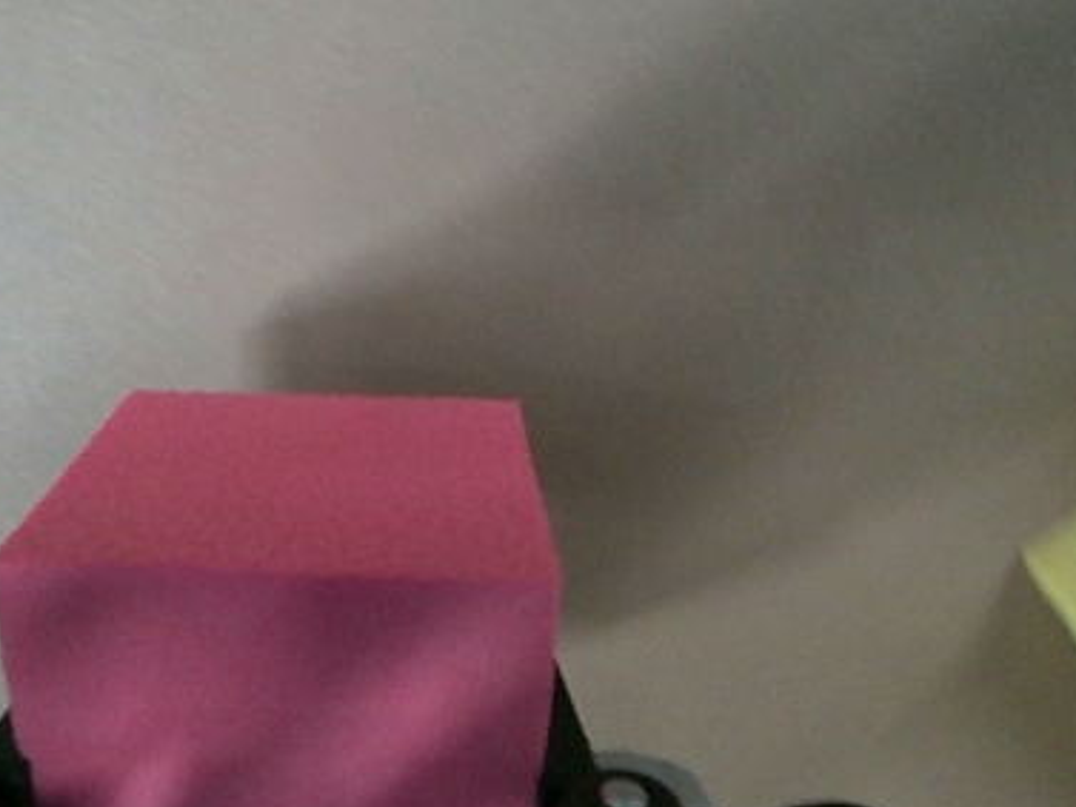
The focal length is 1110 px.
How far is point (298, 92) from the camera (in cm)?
17.7
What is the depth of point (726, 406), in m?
0.182
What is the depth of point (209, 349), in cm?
19.2
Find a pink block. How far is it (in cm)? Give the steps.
Pixel: (281, 600)
Edges: (9, 685), (549, 685)
Size in pixels = 549 - 9 = 540 px
Actual size ≈ 5.6 cm
Distance from the camera = focal length × actual size / size in pixels = 1110 × 5.6 / 540 = 11.5 cm
